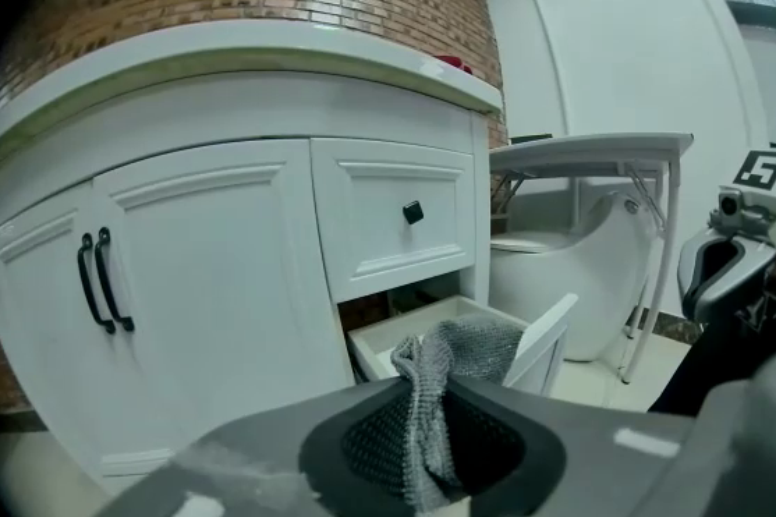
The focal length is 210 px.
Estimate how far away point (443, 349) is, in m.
0.11
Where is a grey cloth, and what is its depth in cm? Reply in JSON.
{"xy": [472, 346], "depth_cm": 11.9}
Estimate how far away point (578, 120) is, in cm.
80.7
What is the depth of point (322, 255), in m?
0.27
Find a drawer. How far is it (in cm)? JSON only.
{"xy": [364, 180], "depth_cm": 27.7}
